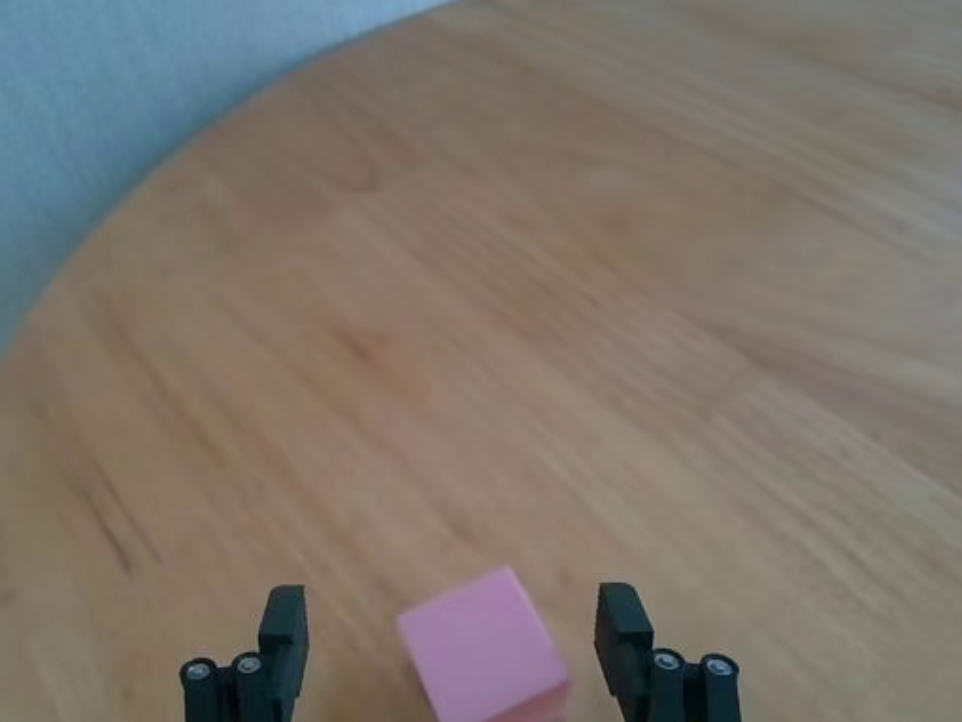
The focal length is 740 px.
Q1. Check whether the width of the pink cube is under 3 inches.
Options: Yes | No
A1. Yes

